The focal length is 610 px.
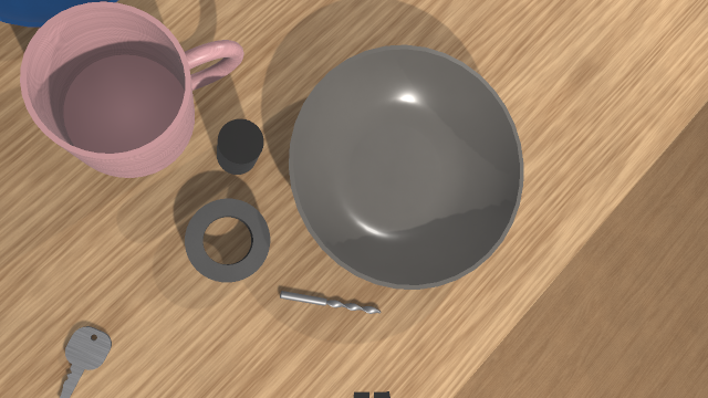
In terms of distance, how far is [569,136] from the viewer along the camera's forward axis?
1.574 feet

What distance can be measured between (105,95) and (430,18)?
0.24 m

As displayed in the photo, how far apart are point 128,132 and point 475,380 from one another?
101.9 cm

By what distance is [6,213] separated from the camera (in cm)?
38.3

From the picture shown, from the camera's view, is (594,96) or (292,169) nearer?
(292,169)

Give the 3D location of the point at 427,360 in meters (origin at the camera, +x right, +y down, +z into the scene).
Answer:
(0.053, 0.117, 0.438)

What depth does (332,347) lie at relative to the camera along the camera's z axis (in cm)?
42.4

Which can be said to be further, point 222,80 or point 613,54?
point 613,54

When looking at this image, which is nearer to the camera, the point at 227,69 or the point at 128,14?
the point at 128,14

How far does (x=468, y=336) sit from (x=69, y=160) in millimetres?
301

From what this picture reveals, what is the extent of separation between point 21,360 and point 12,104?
162 mm

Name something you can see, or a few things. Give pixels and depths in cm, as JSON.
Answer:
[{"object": "key", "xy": [84, 355], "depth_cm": 38.4}, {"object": "mug", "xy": [117, 86], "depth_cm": 40.1}, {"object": "bowl", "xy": [406, 167], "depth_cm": 44.2}, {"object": "cylinder", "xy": [239, 146], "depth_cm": 36.6}]

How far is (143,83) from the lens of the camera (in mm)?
405

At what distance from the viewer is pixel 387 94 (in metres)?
0.44

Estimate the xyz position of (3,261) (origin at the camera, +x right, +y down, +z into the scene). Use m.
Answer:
(-0.219, 0.039, 0.381)

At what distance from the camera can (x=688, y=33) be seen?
20.23 inches

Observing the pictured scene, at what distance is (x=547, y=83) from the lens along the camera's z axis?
18.86 inches

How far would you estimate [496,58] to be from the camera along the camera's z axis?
471 millimetres
